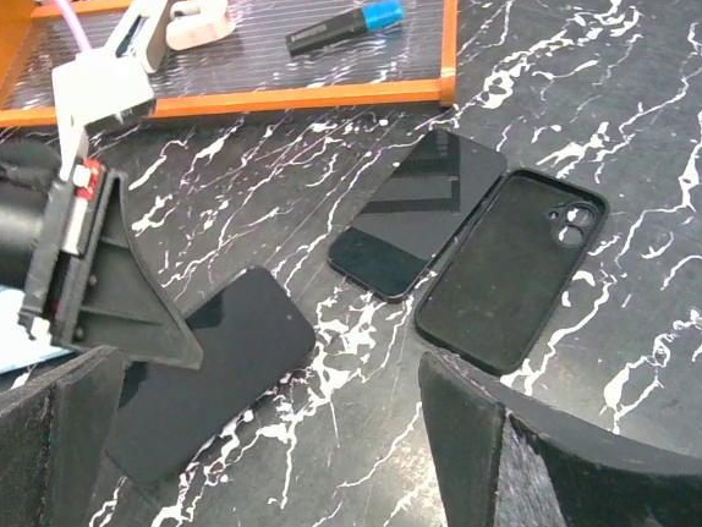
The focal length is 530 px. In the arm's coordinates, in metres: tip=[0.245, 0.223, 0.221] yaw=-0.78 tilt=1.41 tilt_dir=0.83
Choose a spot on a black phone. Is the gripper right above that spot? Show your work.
Black phone: pixel (411, 218)
Spot straight below the gripper: (361, 489)
Error right in the image ≈ 0.053 m
Error up in the image ≈ 0.188 m
Image right, in the arm's axes = (cos(yaw), sin(yaw)) = (cos(-0.78), sin(-0.78)) = (0.711, -0.703)
Image up, in the arm's axes = (-sin(yaw), cos(yaw)) = (0.703, 0.711)
Move = error right · image right + error up · image up = 0.053 · (0.711, -0.703) + 0.188 · (0.703, 0.711) = (0.170, 0.096) m
Goal = tip + move = (0.245, 0.223) + (0.170, 0.096) = (0.415, 0.319) m
Length of the move = √(0.170² + 0.096²) = 0.195 m
Lined up (within 0.02 m)? 0.195 ≥ 0.02, so no
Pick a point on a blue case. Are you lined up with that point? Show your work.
Blue case: pixel (1, 351)
Spot straight below the gripper: (361, 489)
Error right in the image ≈ -0.282 m
Error up in the image ≈ 0.119 m
Image right, in the arm's axes = (cos(yaw), sin(yaw)) = (cos(-0.78), sin(-0.78)) = (0.711, -0.703)
Image up, in the arm's axes = (-sin(yaw), cos(yaw)) = (0.703, 0.711)
Move = error right · image right + error up · image up = -0.282 · (0.711, -0.703) + 0.119 · (0.703, 0.711) = (-0.117, 0.283) m
Goal = tip + move = (0.245, 0.223) + (-0.117, 0.283) = (0.128, 0.506) m
Length of the move = √((-0.117)² + 0.283²) = 0.306 m
Lined up (within 0.02 m)? 0.306 ≥ 0.02, so no
